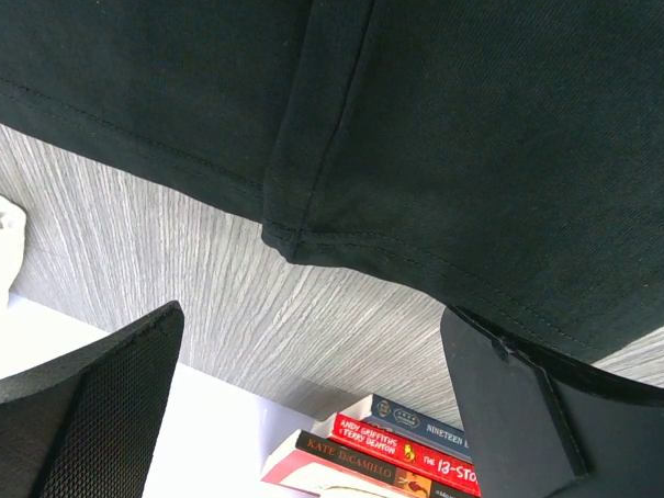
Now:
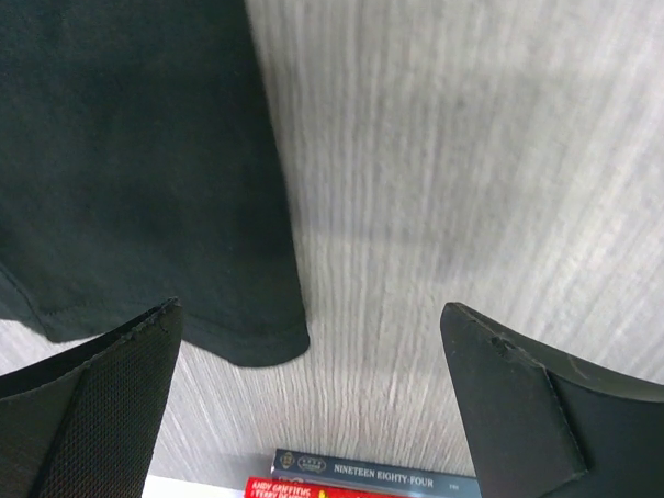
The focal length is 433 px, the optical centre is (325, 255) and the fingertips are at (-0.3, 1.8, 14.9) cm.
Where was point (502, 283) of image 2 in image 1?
out of view
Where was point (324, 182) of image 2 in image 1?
out of view
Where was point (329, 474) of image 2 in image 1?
[421, 432]
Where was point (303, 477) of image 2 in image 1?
[394, 428]
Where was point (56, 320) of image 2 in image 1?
[316, 241]
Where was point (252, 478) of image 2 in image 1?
[341, 416]
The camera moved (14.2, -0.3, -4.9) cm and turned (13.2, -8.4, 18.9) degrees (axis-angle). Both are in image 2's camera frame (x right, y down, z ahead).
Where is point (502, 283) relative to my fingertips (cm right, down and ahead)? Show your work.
Match in image 1: out of view, so can't triangulate
Depth ≈ 15.7 cm
Right of the camera = (x − centre x) × depth ÷ focal length = (502 − 325) × 15.7 ÷ 433 = 6.4 cm
Down from the camera = (y − centre y) × depth ÷ focal length = (283 − 255) × 15.7 ÷ 433 = 1.0 cm
From the fingertips = (right, down, depth) − fingertips = (6.4, 1.0, 15.7) − (-0.3, 1.8, 14.9) = (6.7, -0.8, 0.8) cm
Between the fingers? no
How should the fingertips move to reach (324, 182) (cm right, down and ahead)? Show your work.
Match in image 1: out of view, so can't triangulate
Depth ≈ 13.8 cm
Right of the camera = (x − centre x) × depth ÷ focal length = (324 − 325) × 13.8 ÷ 433 = 0.0 cm
Down from the camera = (y − centre y) × depth ÷ focal length = (182 − 255) × 13.8 ÷ 433 = -2.3 cm
From the fingertips = (right, down, depth) − fingertips = (0.0, -2.3, 13.8) − (-0.3, 1.8, 14.9) = (0.3, -4.1, -1.1) cm
Between the fingers? no
